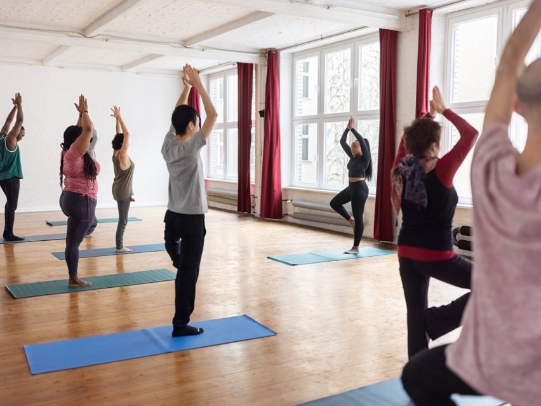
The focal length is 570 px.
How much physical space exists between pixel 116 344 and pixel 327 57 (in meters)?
6.52

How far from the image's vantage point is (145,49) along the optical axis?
8.67 meters

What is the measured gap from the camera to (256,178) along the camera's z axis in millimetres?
9928

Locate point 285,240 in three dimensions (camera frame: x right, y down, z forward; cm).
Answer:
(20, 49, 750)

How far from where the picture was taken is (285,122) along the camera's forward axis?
953 cm

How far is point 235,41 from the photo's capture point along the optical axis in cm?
887

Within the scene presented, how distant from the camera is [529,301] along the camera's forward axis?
1.05 meters

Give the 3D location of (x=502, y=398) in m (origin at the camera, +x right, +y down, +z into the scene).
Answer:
(0.45, 0.38, 1.10)

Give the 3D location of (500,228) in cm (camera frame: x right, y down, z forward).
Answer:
(43, 5, 107)

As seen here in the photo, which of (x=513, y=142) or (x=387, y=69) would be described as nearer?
(x=513, y=142)

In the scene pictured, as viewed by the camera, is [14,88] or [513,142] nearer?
[513,142]

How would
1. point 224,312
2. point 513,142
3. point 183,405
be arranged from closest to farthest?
point 183,405 → point 224,312 → point 513,142

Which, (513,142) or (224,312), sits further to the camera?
(513,142)

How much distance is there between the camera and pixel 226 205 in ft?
37.1

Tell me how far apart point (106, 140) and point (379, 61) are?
6165 mm

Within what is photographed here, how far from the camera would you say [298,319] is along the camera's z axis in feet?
13.1

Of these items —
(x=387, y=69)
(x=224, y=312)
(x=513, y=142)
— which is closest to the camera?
(x=224, y=312)

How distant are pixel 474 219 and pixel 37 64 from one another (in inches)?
431

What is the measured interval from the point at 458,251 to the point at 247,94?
204 inches

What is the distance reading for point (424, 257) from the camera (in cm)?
239

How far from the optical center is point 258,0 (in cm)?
623

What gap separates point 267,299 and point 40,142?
8.00m

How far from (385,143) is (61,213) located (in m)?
6.26
